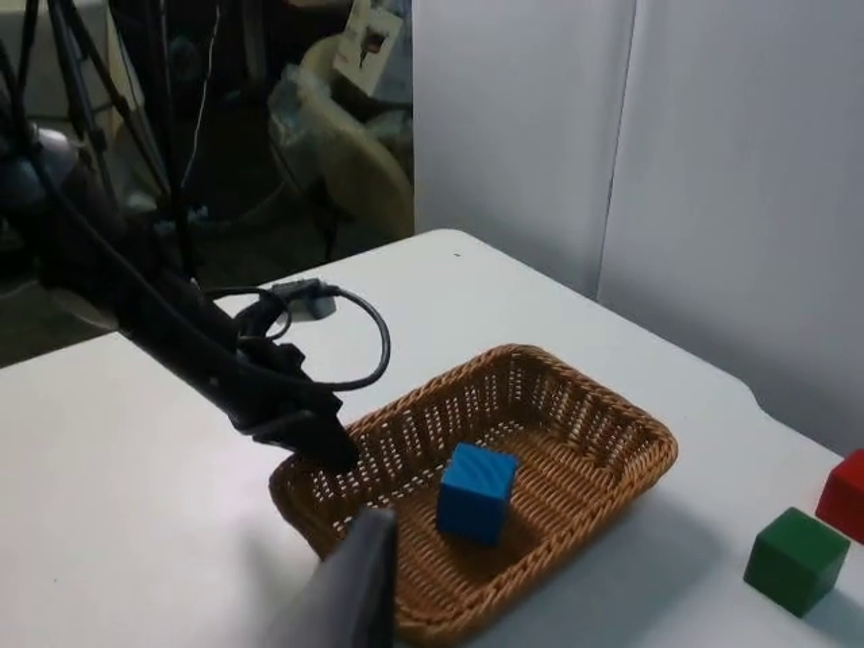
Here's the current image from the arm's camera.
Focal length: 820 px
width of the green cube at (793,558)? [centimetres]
I'd say 7 centimetres.
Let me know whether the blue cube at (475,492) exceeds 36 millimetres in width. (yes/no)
yes
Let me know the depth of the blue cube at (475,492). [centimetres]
Close to 62 centimetres.
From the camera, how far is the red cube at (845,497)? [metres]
Looks like 0.67 metres.
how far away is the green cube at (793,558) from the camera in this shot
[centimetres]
Roughly 60 centimetres from the viewpoint.
